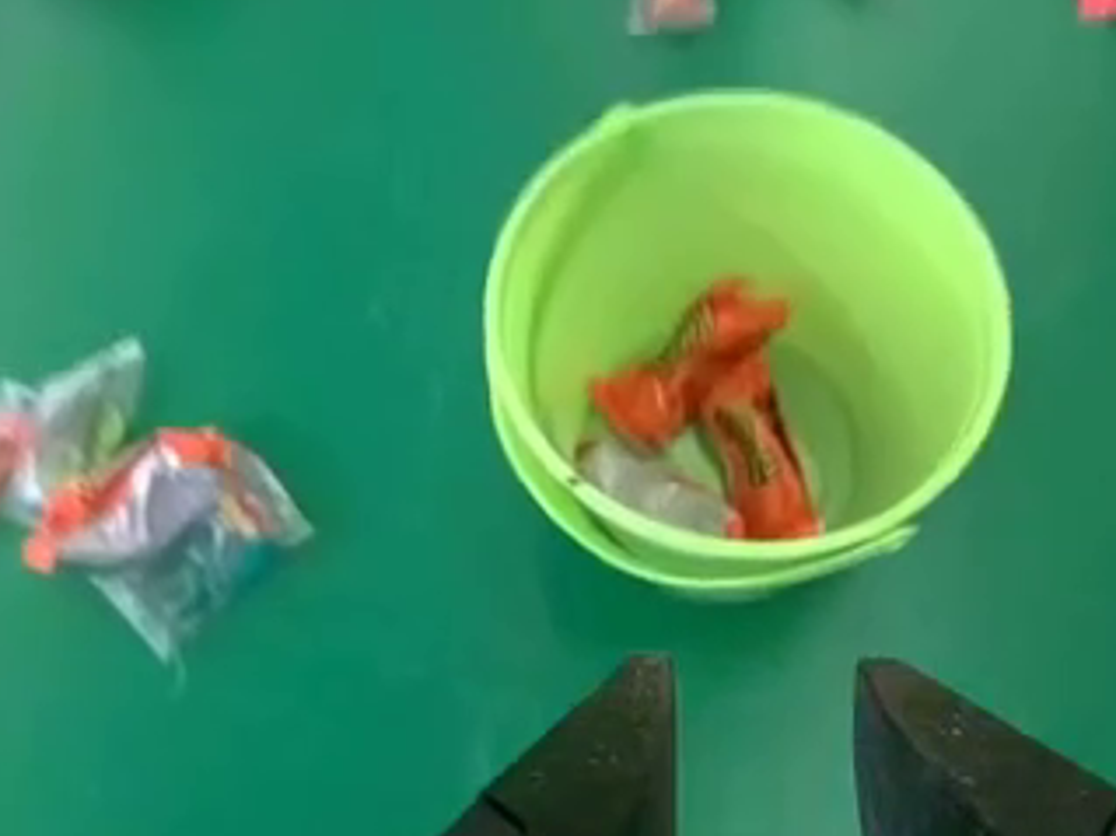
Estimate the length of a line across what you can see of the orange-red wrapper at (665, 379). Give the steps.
Actual size ≈ 7.0 cm
Endpoints: (615, 430), (751, 294)
Apparent size = √((751 - 615)² + (430 - 294)²) = 192 px
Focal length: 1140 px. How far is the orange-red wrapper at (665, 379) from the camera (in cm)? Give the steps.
Distance = focal length × actual size / apparent size = 1140 × 7.0 / 192 = 41.6 cm
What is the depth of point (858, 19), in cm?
49.6
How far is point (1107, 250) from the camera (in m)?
0.461
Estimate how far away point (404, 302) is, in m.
0.443
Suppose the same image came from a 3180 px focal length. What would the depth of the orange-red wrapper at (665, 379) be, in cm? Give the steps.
Distance = focal length × actual size / apparent size = 3180 × 7.0 / 192 = 115.9 cm
